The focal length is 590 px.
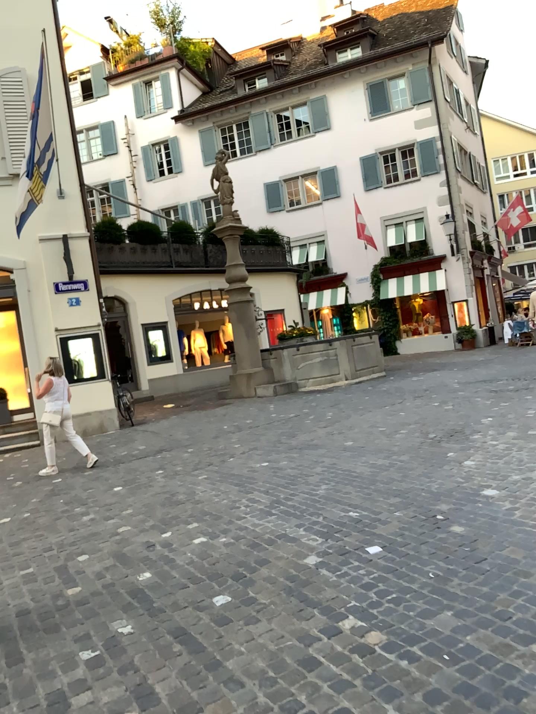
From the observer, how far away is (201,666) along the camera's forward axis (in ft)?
8.27

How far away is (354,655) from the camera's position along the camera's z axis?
8.04ft

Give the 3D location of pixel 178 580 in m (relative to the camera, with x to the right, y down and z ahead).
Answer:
(-0.51, 1.33, 3.42)

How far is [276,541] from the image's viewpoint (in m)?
3.81

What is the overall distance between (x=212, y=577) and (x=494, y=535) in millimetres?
1645

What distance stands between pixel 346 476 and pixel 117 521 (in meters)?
1.89

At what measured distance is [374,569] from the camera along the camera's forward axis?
321 centimetres

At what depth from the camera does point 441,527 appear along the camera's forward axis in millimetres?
3668

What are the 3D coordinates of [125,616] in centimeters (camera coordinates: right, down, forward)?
(-73, 138, 306)

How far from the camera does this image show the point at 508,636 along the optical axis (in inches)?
95.6

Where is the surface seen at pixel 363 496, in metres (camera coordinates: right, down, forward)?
(0.72, 1.10, 4.43)

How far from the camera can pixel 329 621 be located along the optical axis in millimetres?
2734

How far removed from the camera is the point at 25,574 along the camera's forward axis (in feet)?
12.6

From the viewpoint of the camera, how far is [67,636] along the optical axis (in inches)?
116
